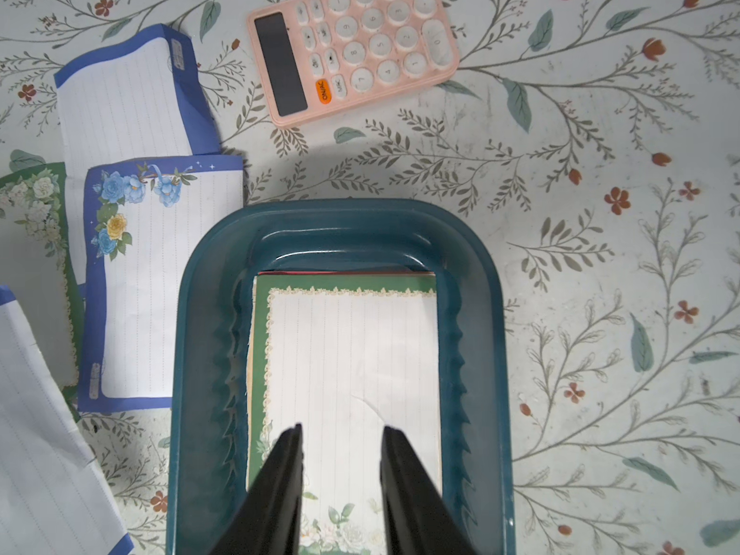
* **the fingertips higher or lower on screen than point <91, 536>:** higher
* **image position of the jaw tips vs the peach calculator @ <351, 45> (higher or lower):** lower
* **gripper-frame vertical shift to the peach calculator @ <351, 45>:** 0.117 m up
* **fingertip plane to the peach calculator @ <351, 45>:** 0.205 m
